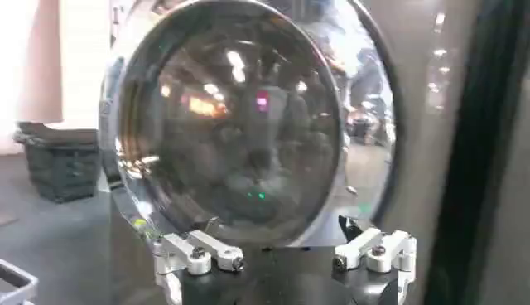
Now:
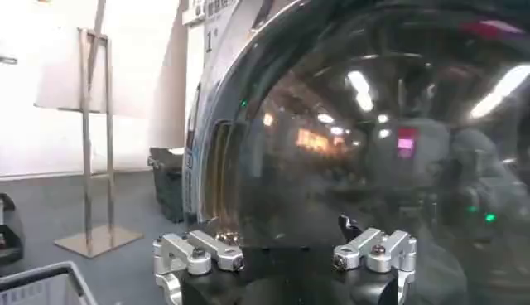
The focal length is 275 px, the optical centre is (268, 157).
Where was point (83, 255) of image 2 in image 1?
out of view
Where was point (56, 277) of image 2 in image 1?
out of view
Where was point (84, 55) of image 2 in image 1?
out of view
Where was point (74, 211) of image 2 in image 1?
out of view
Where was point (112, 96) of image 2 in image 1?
out of view
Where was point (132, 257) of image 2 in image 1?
[7, 236]
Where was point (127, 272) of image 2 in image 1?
[4, 250]
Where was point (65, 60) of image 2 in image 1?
out of view
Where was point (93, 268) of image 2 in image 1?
out of view
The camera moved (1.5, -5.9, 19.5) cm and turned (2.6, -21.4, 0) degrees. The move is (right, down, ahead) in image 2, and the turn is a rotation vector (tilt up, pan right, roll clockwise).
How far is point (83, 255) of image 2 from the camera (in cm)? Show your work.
Match in image 1: out of view, so can't triangulate
Depth by eye ~ 118.5 cm
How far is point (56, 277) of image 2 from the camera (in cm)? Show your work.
Match in image 1: out of view, so can't triangulate
Depth by eye ~ 69.8 cm
